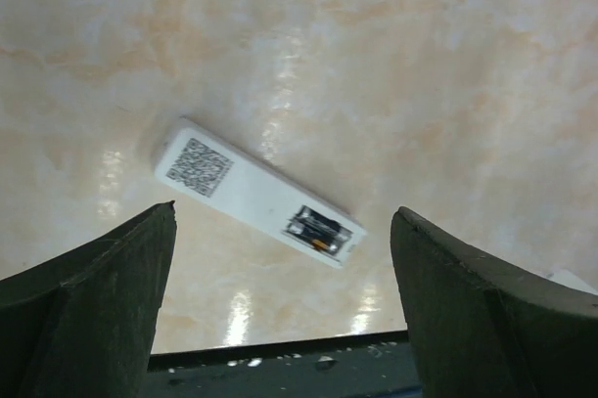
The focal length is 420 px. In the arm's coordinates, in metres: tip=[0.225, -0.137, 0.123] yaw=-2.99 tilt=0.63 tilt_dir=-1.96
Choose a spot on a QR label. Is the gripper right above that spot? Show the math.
QR label: at (201, 167)
Where the gripper would land: (219, 144)
Error right in the picture ≈ -0.011 m
Error up in the picture ≈ -0.012 m
Picture right, in the arm's axes = (cos(yaw), sin(yaw)) = (cos(-2.99), sin(-2.99)) = (-0.989, -0.151)
Picture up, in the arm's axes = (-sin(yaw), cos(yaw)) = (0.151, -0.989)
Move = error right · picture right + error up · picture up = -0.011 · (-0.989, -0.151) + (-0.012) · (0.151, -0.989) = (0.009, 0.014) m
New position = tip + move = (0.225, -0.137) + (0.009, 0.014) = (0.234, -0.123) m
Distance to move = √(0.009² + 0.014²) = 0.017 m
Lined up (within 0.02 m)? 0.017 < 0.02, so yes
